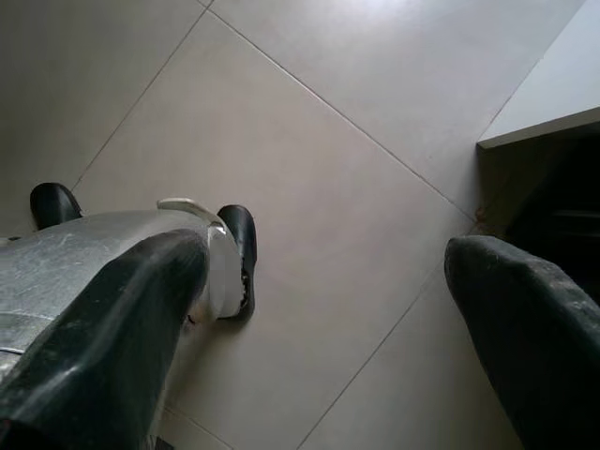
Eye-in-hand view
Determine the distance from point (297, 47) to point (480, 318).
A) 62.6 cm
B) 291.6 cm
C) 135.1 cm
A)
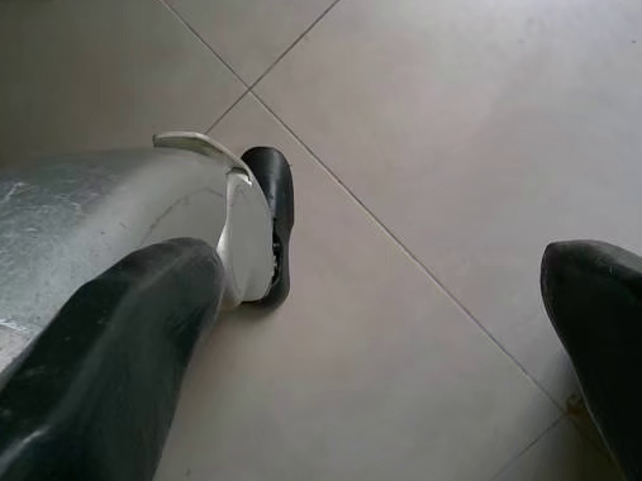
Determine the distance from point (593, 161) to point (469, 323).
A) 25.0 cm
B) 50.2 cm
A)
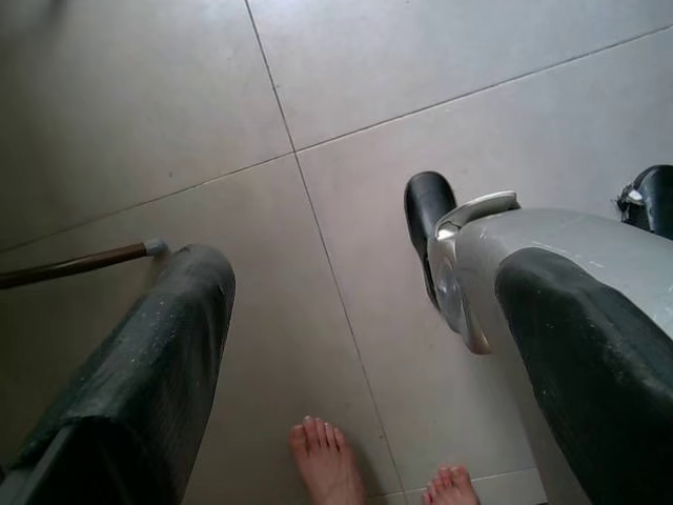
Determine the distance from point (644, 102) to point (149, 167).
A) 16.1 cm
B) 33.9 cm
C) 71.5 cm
C)
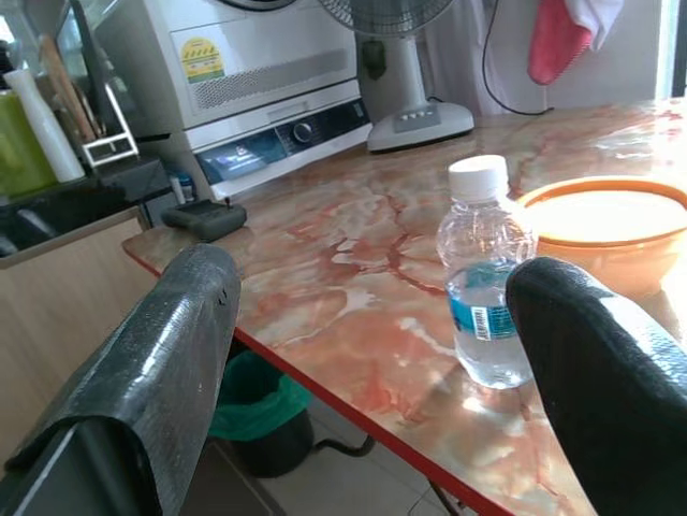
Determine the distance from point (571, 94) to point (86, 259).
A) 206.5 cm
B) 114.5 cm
B)
